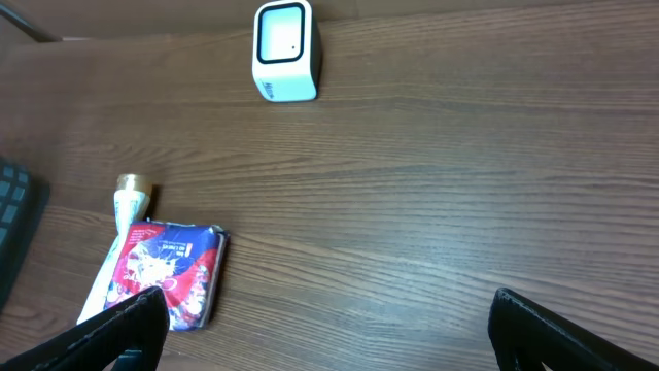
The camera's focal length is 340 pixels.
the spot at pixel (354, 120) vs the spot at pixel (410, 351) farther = the spot at pixel (354, 120)
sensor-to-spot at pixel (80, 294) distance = 494 mm
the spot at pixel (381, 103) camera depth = 474 mm
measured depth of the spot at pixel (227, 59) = 595 mm
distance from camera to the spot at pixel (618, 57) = 407 mm
